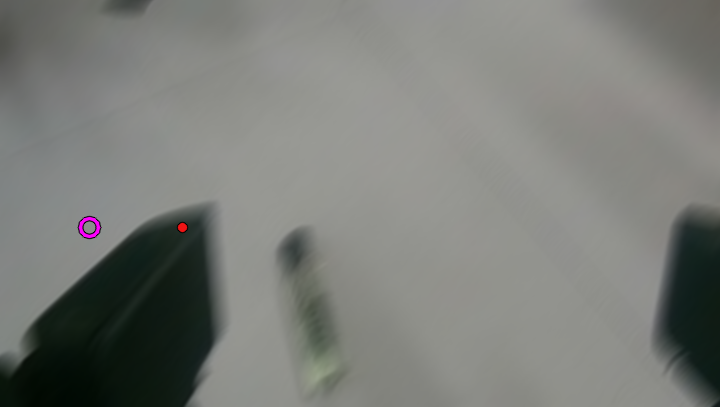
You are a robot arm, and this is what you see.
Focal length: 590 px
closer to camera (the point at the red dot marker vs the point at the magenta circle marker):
point at the red dot marker
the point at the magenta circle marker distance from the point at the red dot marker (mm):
148
